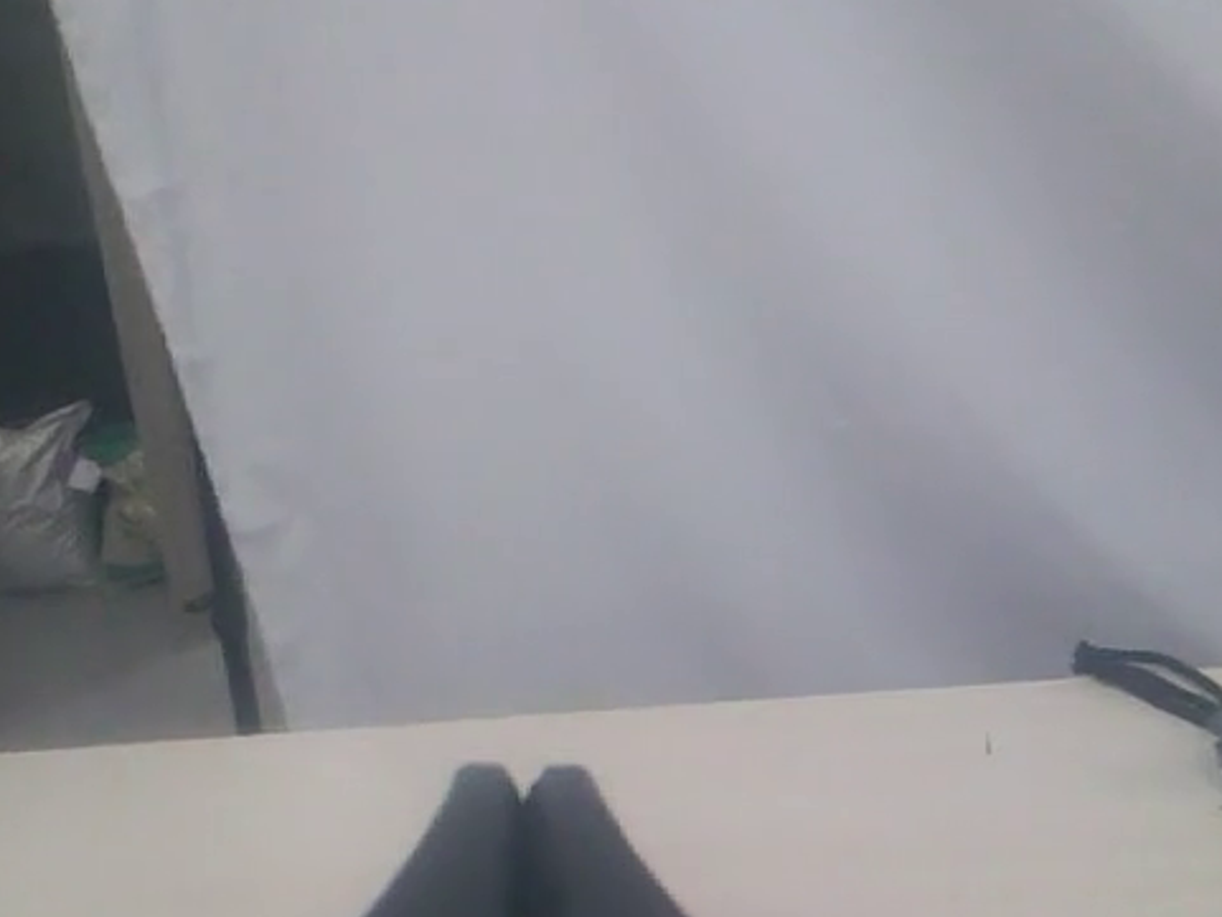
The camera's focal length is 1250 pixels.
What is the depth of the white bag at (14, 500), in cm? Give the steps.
Actual size ≈ 28.4 cm
Edges: (12, 430), (17, 590)
Size in the image = sqrt((17 - 12)^2 + (590 - 430)^2) = 160 px
Depth = focal length * actual size / size in the image = 1250 * 28.4 / 160 = 221.9 cm
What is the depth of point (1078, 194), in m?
0.700
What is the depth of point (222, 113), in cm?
75.5
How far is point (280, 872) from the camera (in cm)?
57.9
